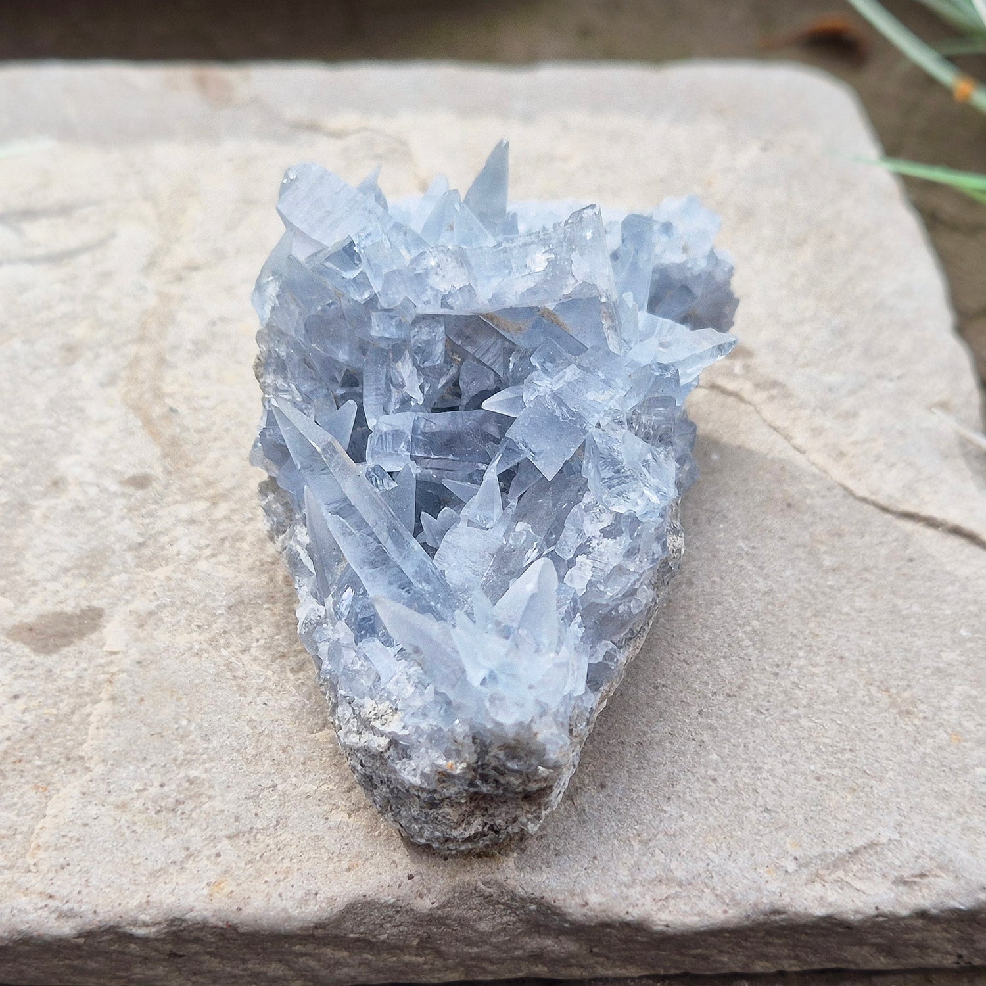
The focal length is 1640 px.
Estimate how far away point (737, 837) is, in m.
0.223
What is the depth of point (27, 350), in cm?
28.0
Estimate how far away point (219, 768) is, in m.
0.227
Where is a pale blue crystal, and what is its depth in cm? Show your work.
Position in the image: (479, 472)
Opposite edges: (455, 847), (504, 142)
Size in pixels = √((504 - 455)² + (847 - 142)²) = 707 px
Real size ≈ 9.3 cm
Distance from the camera = focal length × real size / size in pixels = 1640 × 9.3 / 707 = 21.6 cm
